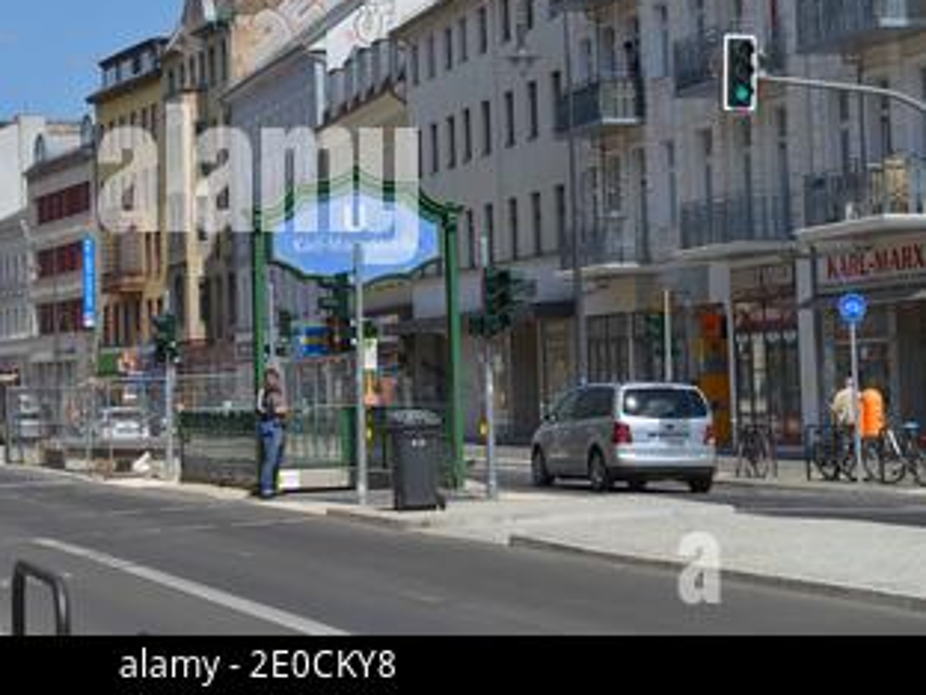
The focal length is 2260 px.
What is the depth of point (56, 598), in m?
8.906
